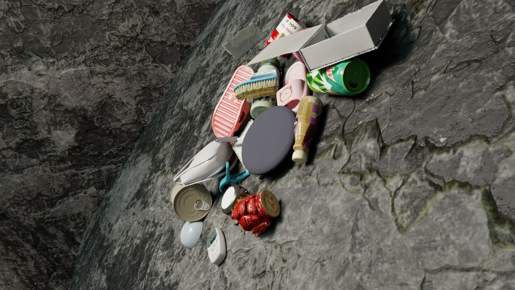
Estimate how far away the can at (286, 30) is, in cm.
121.6
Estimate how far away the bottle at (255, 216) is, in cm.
89.0
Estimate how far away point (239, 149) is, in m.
1.06
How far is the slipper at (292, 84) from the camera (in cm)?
104.3
